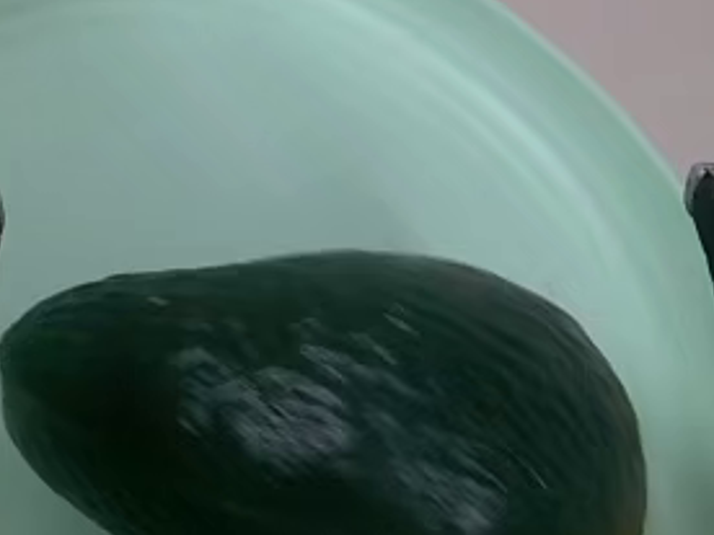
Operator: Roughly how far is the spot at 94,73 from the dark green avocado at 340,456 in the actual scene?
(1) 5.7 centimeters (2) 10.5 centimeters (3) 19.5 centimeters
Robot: (2) 10.5 centimeters
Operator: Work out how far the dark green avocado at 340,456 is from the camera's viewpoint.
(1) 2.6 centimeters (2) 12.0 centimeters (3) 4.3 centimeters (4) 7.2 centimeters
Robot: (2) 12.0 centimeters
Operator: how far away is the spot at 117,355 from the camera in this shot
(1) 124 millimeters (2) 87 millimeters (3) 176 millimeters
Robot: (1) 124 millimeters
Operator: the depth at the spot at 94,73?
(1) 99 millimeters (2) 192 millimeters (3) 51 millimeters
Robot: (2) 192 millimeters
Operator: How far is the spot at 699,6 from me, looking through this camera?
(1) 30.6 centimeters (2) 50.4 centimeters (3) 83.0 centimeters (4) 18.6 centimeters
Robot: (1) 30.6 centimeters
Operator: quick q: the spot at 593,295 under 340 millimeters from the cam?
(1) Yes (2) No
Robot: (1) Yes
